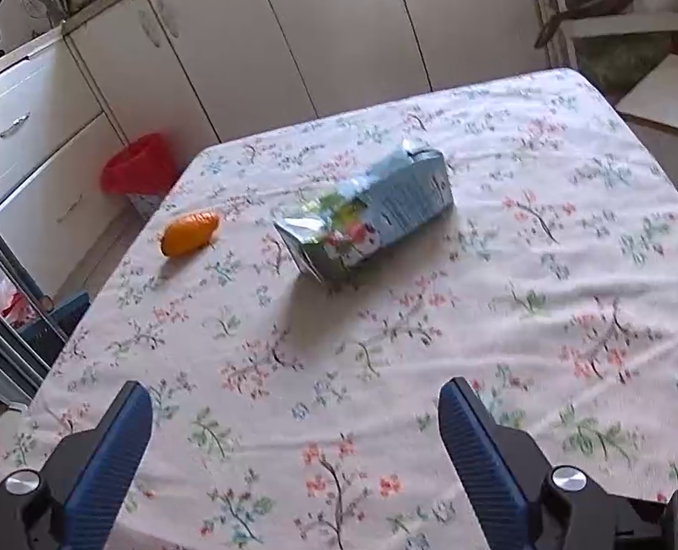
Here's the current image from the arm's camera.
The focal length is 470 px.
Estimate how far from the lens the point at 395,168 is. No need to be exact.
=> I'd say 32cm.
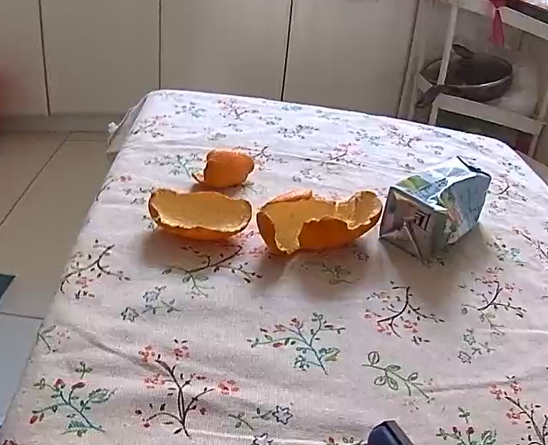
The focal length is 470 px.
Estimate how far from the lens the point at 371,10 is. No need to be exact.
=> I'd say 127cm.
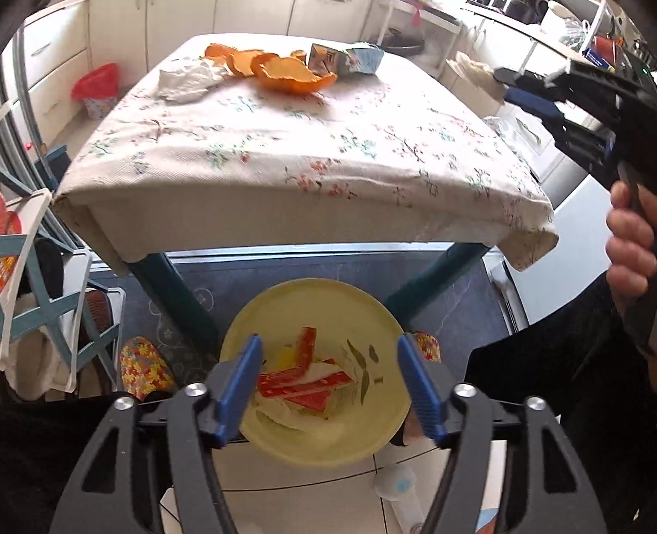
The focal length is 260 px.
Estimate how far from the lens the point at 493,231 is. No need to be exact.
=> I'd say 27cm.
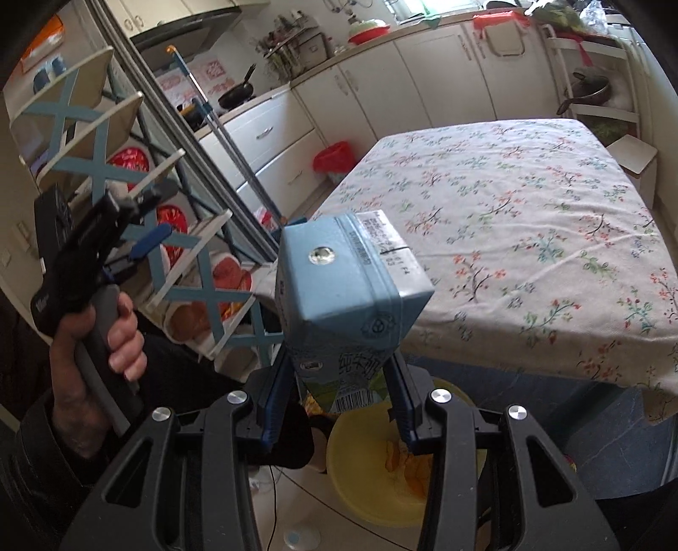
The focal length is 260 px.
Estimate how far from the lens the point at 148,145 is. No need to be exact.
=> I'd say 40cm.
